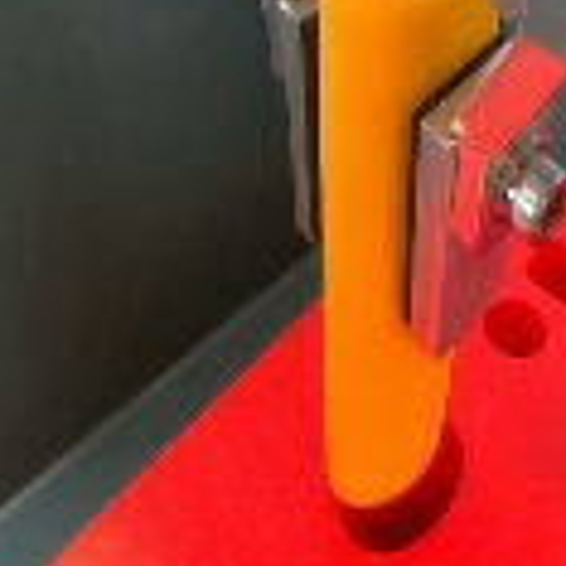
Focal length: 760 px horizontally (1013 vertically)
(1) Which one is more distant from the lens: the spot at pixel (x=253, y=452) or the spot at pixel (x=292, y=60)?
Solution: The spot at pixel (x=253, y=452).
(2) Tell me the distance from the camera to the spot at pixel (x=297, y=500).
Solution: 182 mm.
(3) I'd like to know the distance between the spot at pixel (x=70, y=471) and the spot at pixel (x=253, y=452).
Solution: 88 mm.
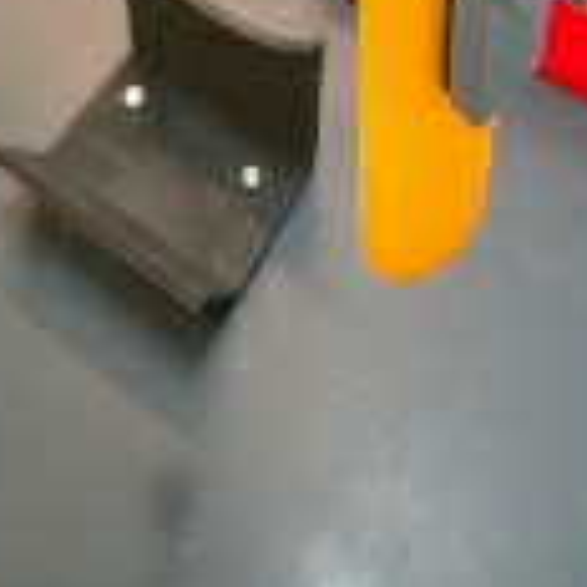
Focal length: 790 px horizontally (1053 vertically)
(4) Which one is more distant from the lens: the spot at pixel (x=37, y=129) or the spot at pixel (x=559, y=569)?
Solution: The spot at pixel (x=37, y=129).
(5) Tell me the distance from the camera to the spot at pixel (x=250, y=129).
Solution: 433 mm.
(6) I'd like to know the distance between the spot at pixel (x=250, y=129) and the spot at pixel (x=549, y=169).
Solution: 172 mm.
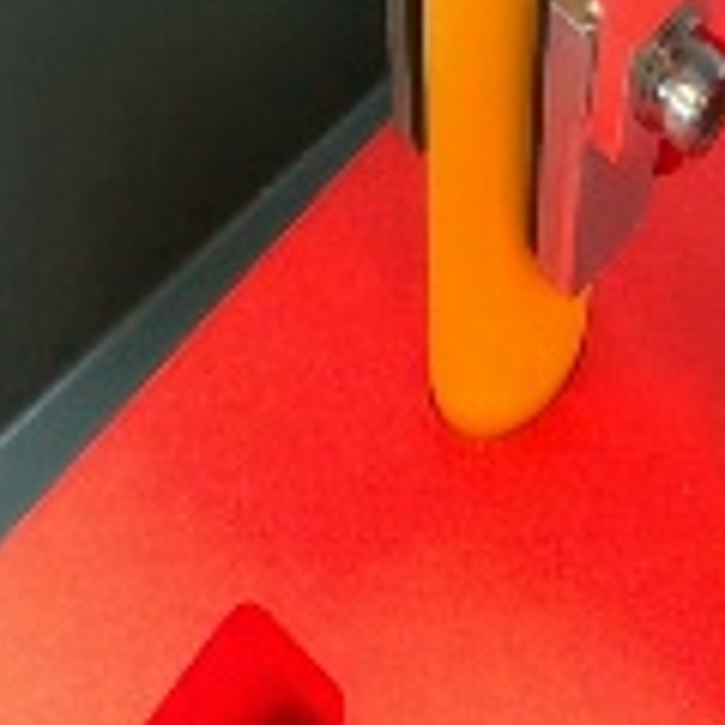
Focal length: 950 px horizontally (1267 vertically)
(7) Tell me the distance from the camera to the spot at pixel (x=438, y=353).
Solution: 166 mm.
(8) I'd like to know the distance between the spot at pixel (x=250, y=619) and the spot at pixel (x=438, y=353).
Solution: 46 mm.
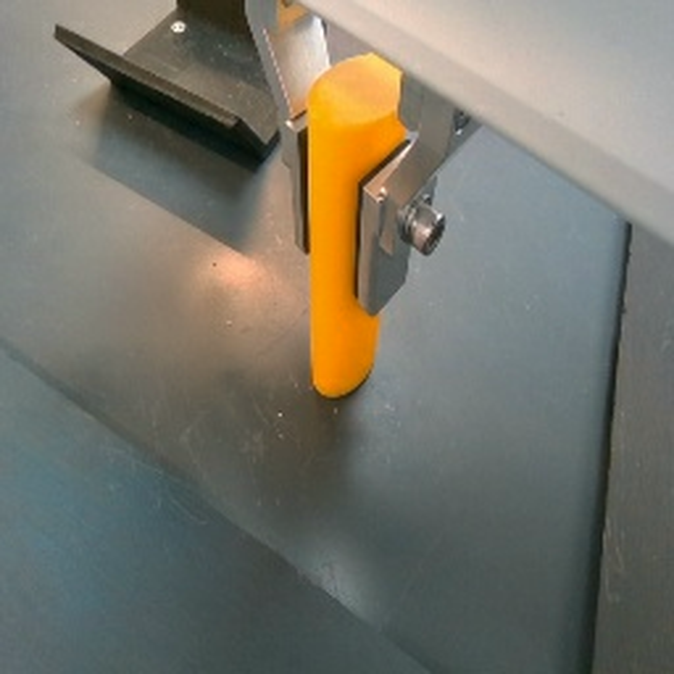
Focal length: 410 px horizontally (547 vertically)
(9) Tell me the distance from the camera to the spot at pixel (x=164, y=172).
Solution: 239 mm.
(10) I'd like to know the distance between the spot at pixel (x=427, y=617) and the spot at pixel (x=164, y=172).
Solution: 218 mm.
